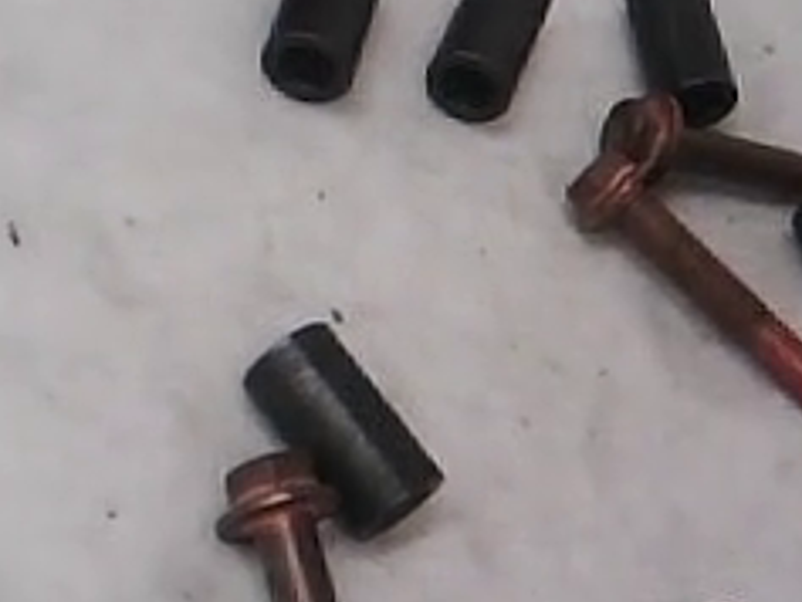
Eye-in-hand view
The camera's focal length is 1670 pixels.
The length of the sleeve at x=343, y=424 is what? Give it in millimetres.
35 millimetres or so.
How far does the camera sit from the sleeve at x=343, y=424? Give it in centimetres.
Roughly 26.6 centimetres from the viewpoint.
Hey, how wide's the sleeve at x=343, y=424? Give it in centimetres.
Close to 1.6 centimetres.
